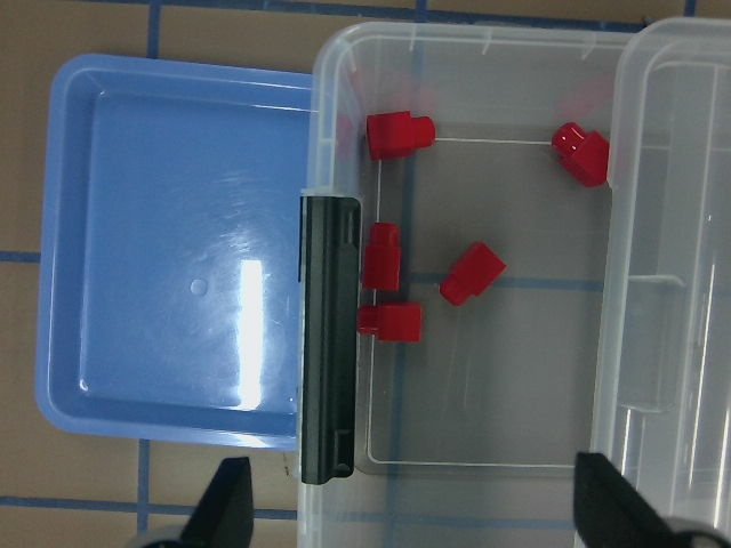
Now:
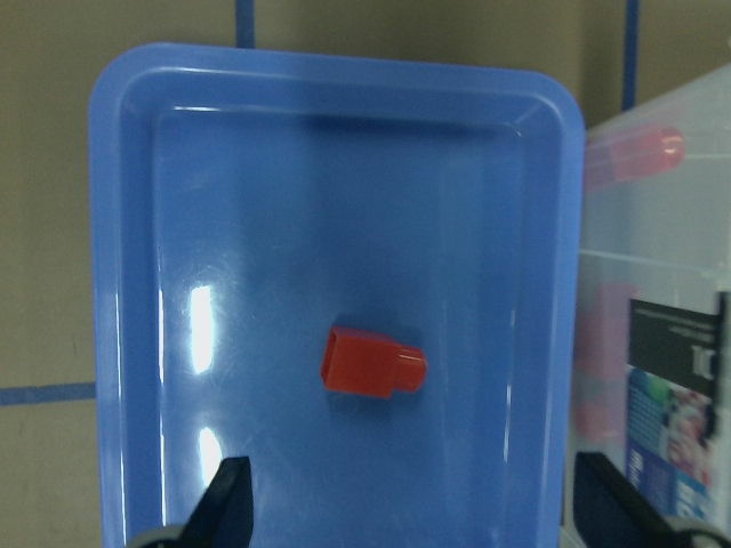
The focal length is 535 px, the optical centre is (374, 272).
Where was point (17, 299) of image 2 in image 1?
[11, 205]
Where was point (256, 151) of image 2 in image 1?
[156, 122]
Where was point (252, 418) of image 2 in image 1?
[145, 298]
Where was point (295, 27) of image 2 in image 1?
[186, 44]
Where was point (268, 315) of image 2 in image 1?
[159, 230]
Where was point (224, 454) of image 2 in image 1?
[125, 320]
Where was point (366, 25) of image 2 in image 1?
[232, 43]
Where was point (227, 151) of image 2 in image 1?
[138, 121]
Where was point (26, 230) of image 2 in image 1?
[19, 163]
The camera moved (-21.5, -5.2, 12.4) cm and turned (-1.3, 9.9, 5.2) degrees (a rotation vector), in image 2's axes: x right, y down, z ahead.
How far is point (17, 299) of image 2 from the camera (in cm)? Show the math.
Match in image 1: (11, 205)
Lens distortion: small
Corrected for the turn = (11, 205) rotated by (1.3, -9.9, -5.2) degrees = (-151, 224)
Parallax in x = -151 - 17 = -168 px
Pixels from centre = -151 - 374 = -525 px
Depth = (focal length * move right - pixels from centre * move ahead) / parallax = (535 * (-21.5) - (-525) * 12.4) / (-168) = (-11502.5 - (-6510)) / (-168) = -4992.5 / (-168) = 29.7 cm
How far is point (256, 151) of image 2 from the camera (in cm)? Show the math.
Match in image 1: (156, 122)
Lens distortion: small
Corrected for the turn = (156, 122) rotated by (1.3, -9.9, -5.2) degrees = (22, 121)
Parallax in x = 22 - 256 = -234 px
Pixels from centre = 22 - 374 = -352 px
Depth = (focal length * move right - pixels from centre * move ahead) / parallax = (535 * (-21.5) - (-352) * 12.4) / (-234) = (-11502.5 - (-4364.8)) / (-234) = -7137.7 / (-234) = 30.5 cm
